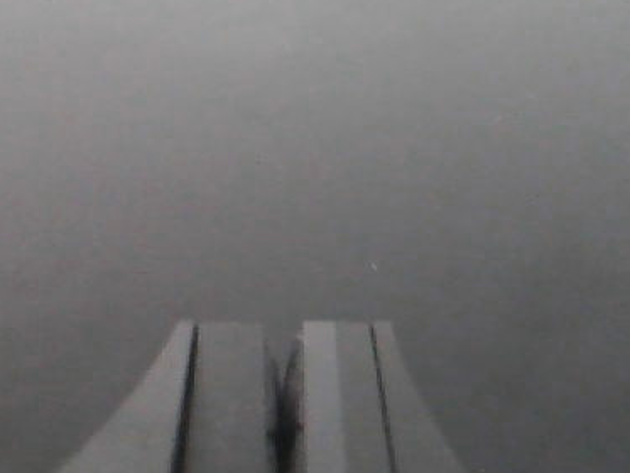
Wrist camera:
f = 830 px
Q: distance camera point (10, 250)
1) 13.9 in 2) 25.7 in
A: 1)
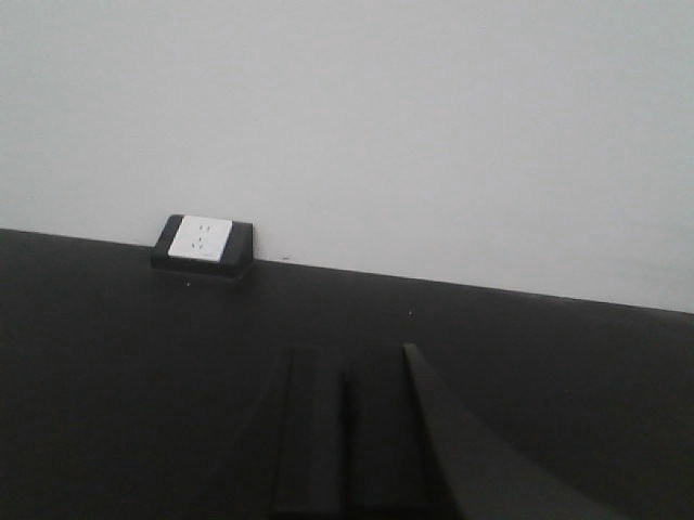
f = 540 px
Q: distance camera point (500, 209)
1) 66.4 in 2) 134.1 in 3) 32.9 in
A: 3)
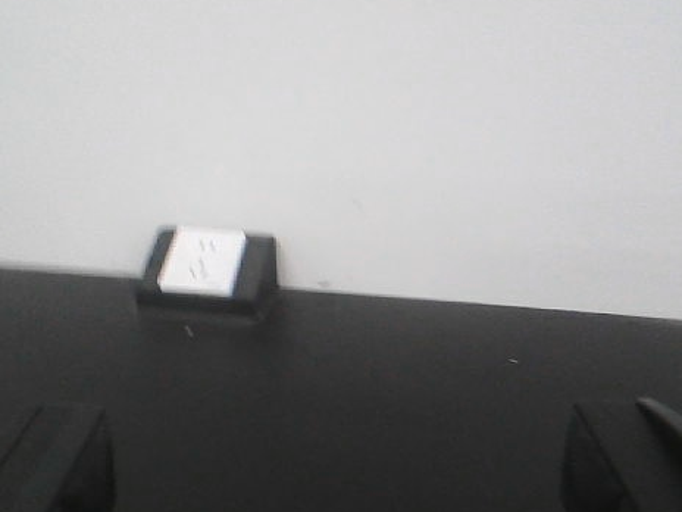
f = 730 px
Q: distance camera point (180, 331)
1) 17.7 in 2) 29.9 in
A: 2)
